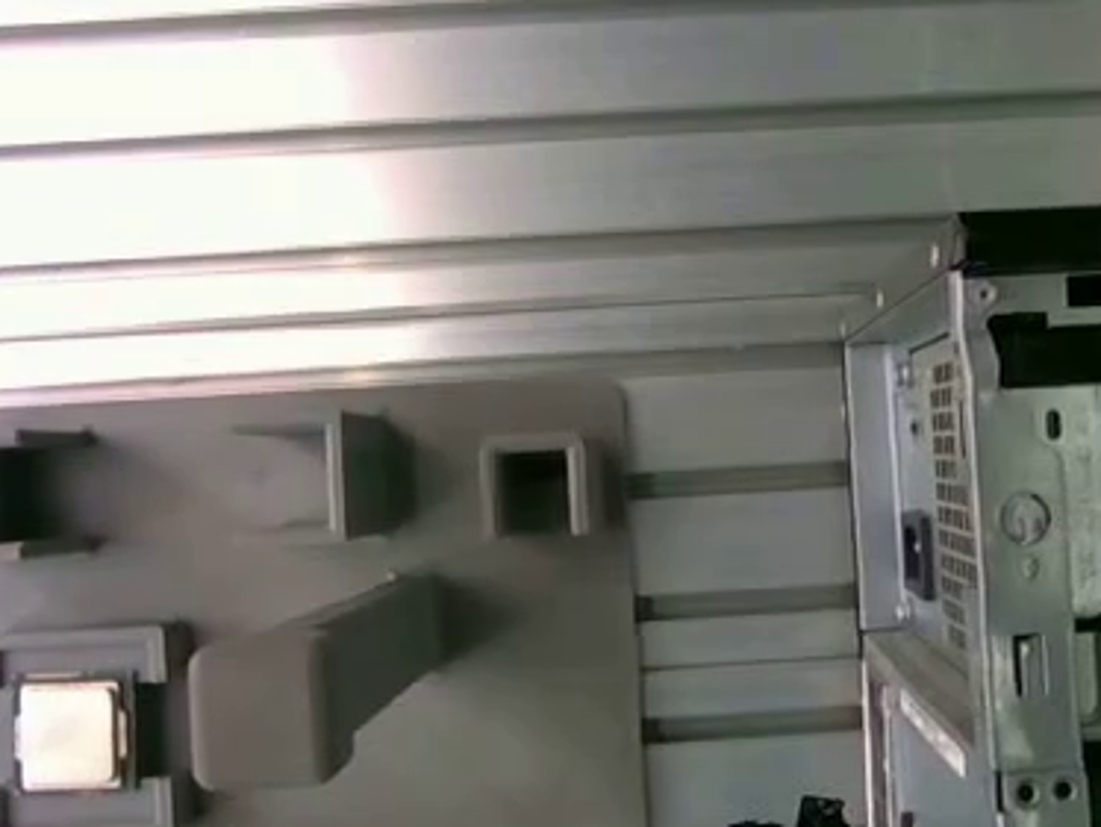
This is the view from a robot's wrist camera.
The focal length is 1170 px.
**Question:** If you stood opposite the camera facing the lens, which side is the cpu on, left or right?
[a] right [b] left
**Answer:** a

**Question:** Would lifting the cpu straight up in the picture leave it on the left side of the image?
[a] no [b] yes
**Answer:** b

